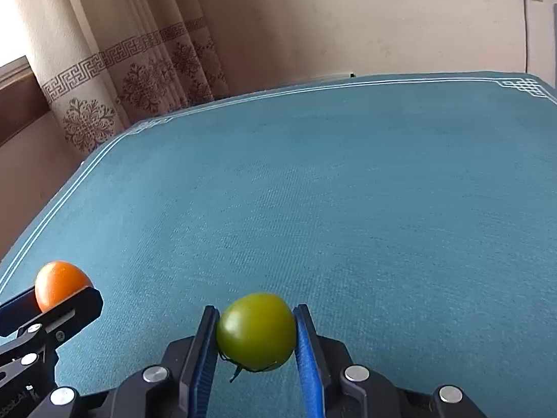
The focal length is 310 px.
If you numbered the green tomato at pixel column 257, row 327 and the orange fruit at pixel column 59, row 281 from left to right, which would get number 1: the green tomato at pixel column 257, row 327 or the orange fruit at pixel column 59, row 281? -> the orange fruit
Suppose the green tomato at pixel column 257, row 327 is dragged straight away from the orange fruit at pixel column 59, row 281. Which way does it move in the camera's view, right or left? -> right
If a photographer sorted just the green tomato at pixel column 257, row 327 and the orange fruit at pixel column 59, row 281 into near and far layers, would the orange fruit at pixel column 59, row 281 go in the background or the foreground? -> the background
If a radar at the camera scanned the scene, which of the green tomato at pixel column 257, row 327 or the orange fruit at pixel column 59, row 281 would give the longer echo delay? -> the orange fruit
